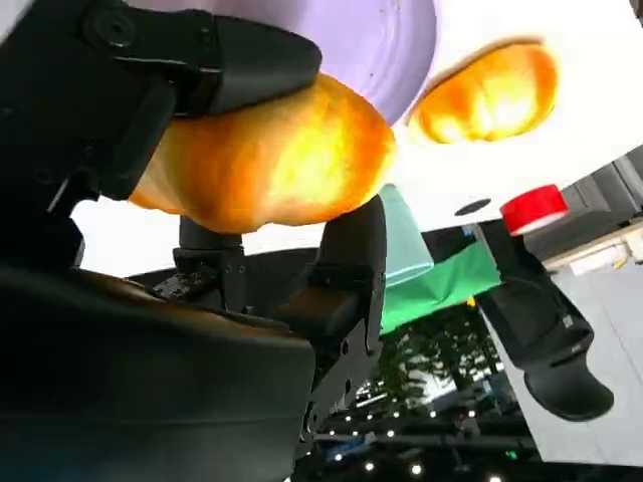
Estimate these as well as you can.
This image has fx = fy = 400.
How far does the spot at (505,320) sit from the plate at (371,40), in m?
My estimate is 1.32 metres.
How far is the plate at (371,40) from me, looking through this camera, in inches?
Somewhere near 8 inches.
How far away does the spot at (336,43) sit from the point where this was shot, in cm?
Maybe 20 centimetres.
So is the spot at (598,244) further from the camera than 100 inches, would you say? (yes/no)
no
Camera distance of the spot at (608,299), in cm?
Roughly 193 centimetres.
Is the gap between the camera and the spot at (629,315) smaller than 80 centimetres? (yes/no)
no
